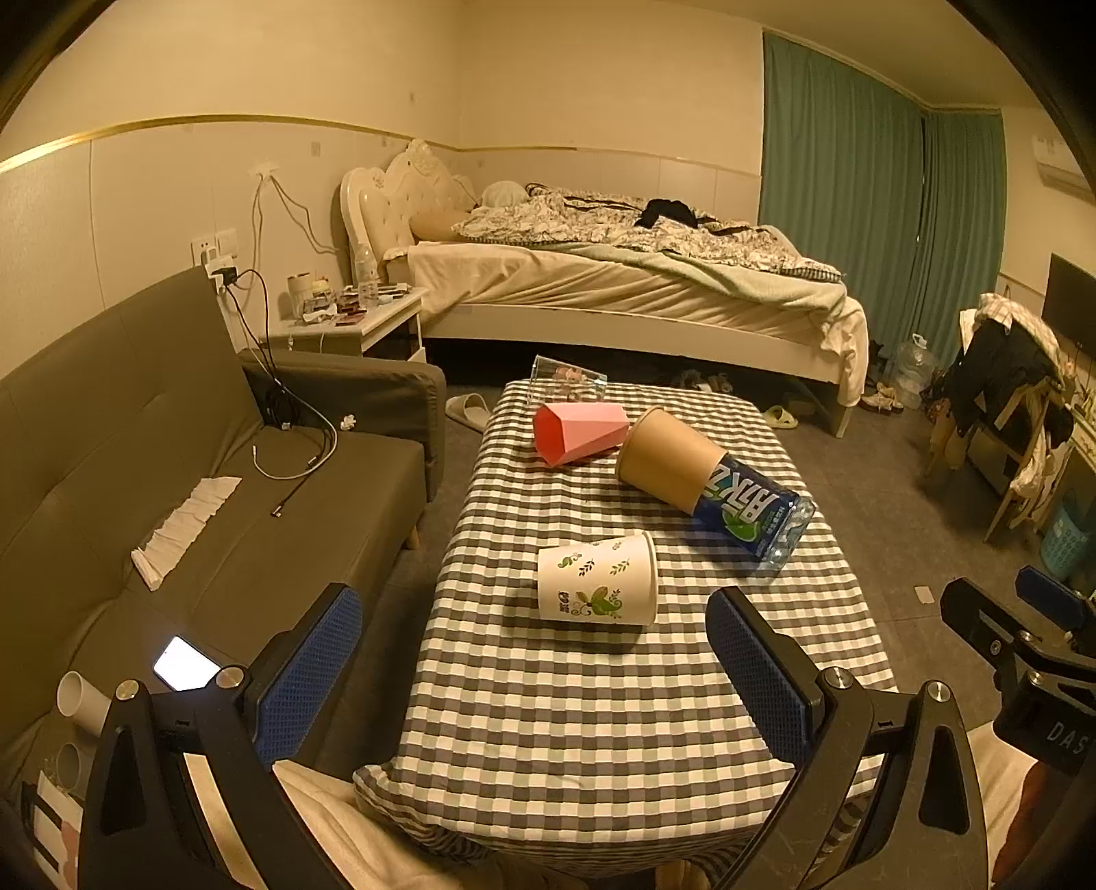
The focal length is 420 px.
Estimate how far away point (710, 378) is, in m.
1.619
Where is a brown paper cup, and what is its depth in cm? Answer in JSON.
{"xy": [664, 455], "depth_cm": 38.2}
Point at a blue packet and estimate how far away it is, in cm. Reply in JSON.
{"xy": [744, 505], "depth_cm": 33.7}
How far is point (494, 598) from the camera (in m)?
0.326
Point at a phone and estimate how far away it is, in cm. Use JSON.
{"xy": [199, 671], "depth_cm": 39.6}
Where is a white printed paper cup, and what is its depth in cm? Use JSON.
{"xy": [607, 582], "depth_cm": 27.2}
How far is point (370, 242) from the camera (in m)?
1.385
